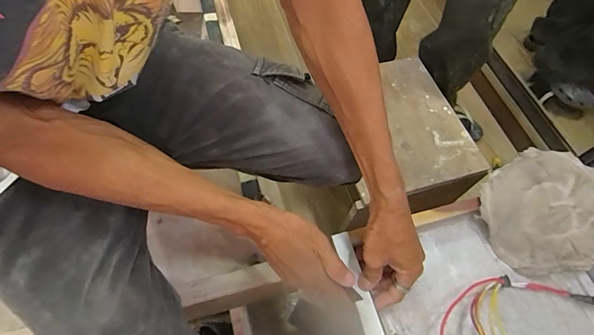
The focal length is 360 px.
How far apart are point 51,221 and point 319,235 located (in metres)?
0.286

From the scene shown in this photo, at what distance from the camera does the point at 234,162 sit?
44.0 centimetres

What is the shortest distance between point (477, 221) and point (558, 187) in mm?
121

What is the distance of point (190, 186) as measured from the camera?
0.368 m

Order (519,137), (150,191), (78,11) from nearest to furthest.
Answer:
(78,11) → (150,191) → (519,137)

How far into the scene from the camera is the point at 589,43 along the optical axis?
3.776 feet

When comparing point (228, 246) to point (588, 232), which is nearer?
point (588, 232)

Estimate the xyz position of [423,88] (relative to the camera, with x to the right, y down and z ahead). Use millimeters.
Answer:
(315, -201, 896)

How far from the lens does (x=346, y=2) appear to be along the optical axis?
0.318m

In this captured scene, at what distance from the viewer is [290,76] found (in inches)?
16.85

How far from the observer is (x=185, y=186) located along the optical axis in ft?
1.200

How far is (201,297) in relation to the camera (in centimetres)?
58.9

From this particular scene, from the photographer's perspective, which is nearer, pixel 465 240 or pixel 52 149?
pixel 52 149

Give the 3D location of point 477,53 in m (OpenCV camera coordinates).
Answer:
(0.388, -0.247, 0.772)

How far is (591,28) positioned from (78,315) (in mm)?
1497

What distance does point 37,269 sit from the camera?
36.2 cm

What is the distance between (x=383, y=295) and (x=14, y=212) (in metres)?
0.417

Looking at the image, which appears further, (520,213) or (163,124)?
(520,213)

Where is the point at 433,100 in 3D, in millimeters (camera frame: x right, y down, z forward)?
(333, -167, 879)

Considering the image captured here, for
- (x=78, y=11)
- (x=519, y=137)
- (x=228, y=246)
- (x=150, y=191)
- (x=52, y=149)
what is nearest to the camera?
(x=78, y=11)

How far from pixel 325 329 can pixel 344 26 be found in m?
0.810

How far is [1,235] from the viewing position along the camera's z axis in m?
0.350

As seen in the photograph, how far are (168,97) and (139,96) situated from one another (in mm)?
33
